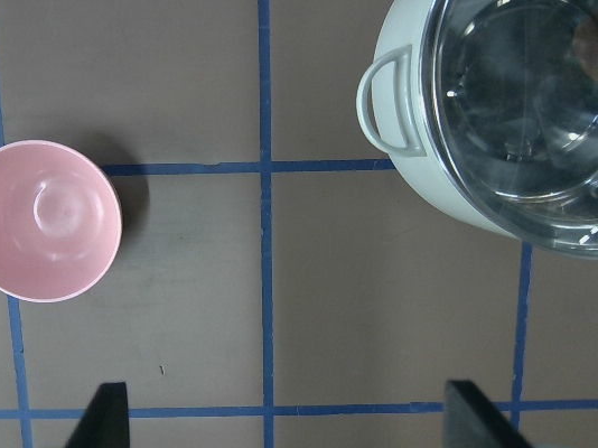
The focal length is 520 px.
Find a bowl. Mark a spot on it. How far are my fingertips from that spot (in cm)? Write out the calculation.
Where the fingertips would meet: at (282, 393), depth ≈ 16.0 cm
Bowl: at (39, 208), depth ≈ 46.9 cm
Forward = object depth - fingertip depth = 46.9 - 16.0 = 30.9 cm
Right of the fingertips ≈ -19.7 cm
Down from the fingertips ≈ -5.5 cm
Straight-line distance = √(forward² + right² + down²) = √(30.9² + (-19.7)² + (-5.5)²) = 37.1 cm
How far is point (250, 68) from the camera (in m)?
0.46
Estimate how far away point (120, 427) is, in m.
0.14
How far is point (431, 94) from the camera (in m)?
0.33
